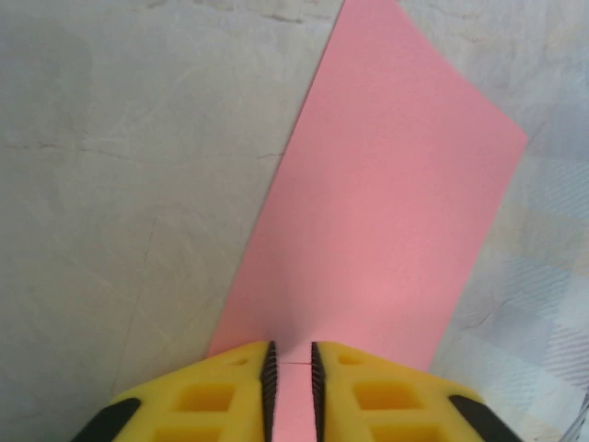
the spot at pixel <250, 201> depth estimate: 7.8 centimeters
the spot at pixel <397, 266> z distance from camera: 12.0 centimeters
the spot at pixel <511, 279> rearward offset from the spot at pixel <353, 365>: 12.1 centimeters
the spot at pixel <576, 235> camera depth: 25.7 centimeters
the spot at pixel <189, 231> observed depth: 7.1 centimeters
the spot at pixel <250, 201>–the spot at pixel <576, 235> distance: 27.9 centimeters
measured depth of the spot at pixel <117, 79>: 5.7 centimeters
